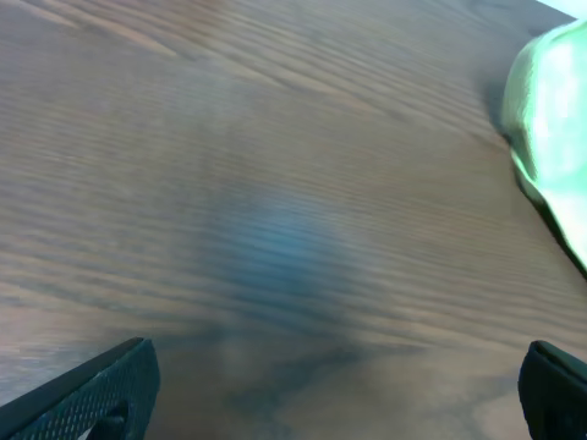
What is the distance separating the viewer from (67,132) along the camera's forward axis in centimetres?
22.9

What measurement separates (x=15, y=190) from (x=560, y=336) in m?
0.33

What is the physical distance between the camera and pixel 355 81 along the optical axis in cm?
32.3

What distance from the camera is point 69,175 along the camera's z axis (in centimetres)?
21.7

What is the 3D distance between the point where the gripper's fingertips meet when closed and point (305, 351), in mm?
113

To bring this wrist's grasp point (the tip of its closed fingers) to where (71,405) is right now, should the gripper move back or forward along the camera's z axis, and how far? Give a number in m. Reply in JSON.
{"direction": "back", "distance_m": 0.024}

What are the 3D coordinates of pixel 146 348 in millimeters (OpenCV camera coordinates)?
(-34, 30, 96)

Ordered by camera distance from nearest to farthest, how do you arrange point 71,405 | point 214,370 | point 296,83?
1. point 71,405
2. point 214,370
3. point 296,83

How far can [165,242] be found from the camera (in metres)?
0.21

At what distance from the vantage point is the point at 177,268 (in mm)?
207

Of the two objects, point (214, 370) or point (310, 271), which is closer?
point (214, 370)

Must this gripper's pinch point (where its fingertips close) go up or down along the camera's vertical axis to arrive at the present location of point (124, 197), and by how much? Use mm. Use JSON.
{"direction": "up", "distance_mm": 46}

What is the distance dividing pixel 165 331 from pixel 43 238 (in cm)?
7.2

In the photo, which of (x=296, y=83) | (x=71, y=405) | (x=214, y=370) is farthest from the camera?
(x=296, y=83)

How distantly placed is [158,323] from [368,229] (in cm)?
13.3

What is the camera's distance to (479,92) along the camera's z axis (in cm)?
37.3

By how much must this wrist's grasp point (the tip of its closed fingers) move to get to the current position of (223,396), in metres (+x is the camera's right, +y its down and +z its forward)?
(-0.041, 0.046, 0.088)

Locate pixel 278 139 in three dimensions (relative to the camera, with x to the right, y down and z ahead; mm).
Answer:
(-9, -53, 268)

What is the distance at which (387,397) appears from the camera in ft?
0.66

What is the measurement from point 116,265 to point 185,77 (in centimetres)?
13.8

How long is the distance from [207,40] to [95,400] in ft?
0.90

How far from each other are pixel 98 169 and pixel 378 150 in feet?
0.59

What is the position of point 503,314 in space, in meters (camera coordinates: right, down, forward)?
(0.138, 0.062, 0.247)

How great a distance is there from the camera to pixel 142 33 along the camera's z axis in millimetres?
282

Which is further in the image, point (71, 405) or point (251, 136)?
point (251, 136)

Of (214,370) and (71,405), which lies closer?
(71,405)

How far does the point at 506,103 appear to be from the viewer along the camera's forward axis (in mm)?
340
